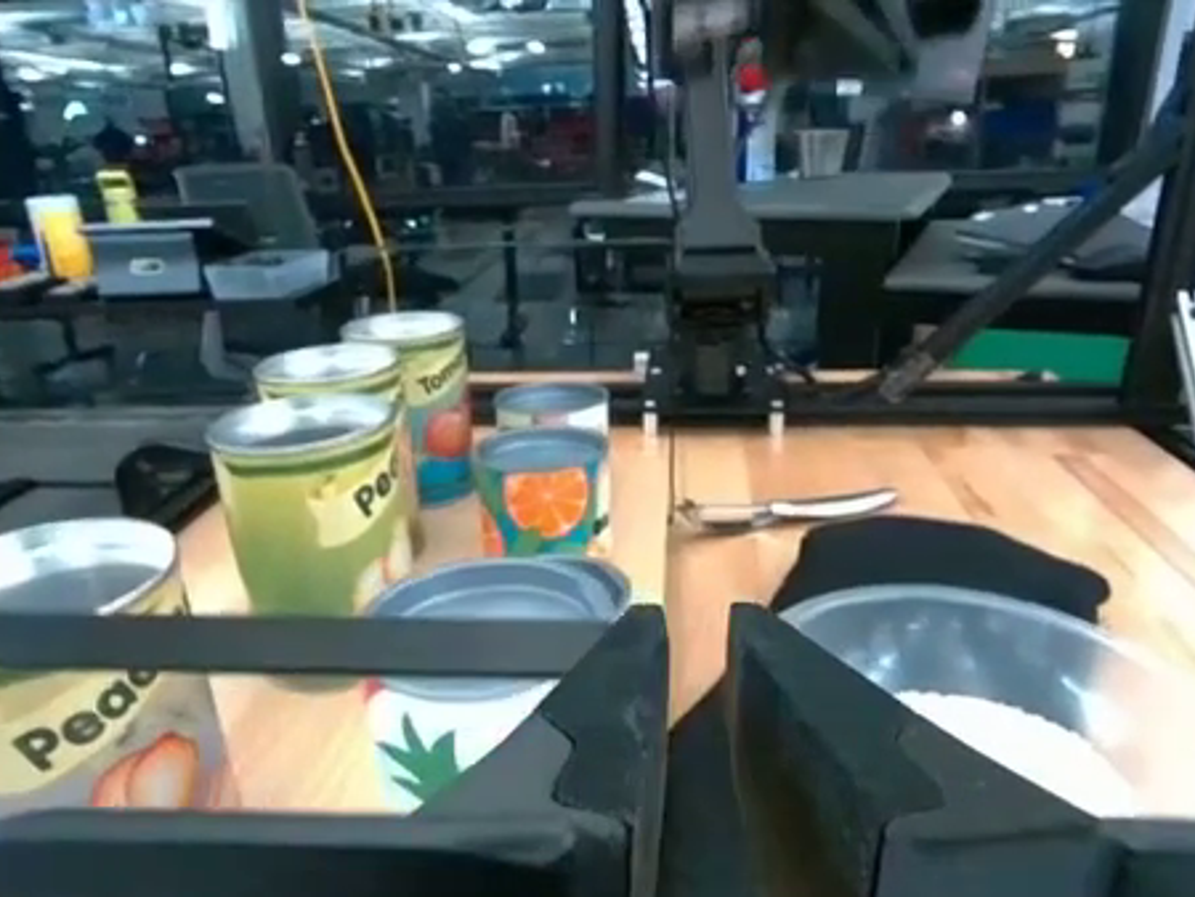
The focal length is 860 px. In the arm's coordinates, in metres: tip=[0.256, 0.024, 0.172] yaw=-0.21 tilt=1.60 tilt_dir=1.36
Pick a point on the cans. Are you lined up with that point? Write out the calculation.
Cans: at (309, 479)
Spot straight below the gripper: below the image
Error right in the image ≈ -0.117 m
Error up in the image ≈ 0.187 m
Image right, in the arm's axes = (cos(yaw), sin(yaw)) = (cos(-0.21), sin(-0.21)) = (0.978, -0.208)
Image up, in the arm's axes = (-sin(yaw), cos(yaw)) = (0.208, 0.978)
Move = error right × image right + error up × image up = -0.117 × (0.978, -0.208) + 0.187 × (0.208, 0.978) = (-0.076, 0.207) m
Goal = tip + move = (0.256, 0.024) + (-0.076, 0.207) = (0.180, 0.231) m
Length of the move = √((-0.076)² + 0.207²) = 0.221 m
Lined up (within 0.02 m)? 0.221 ≥ 0.02, so no
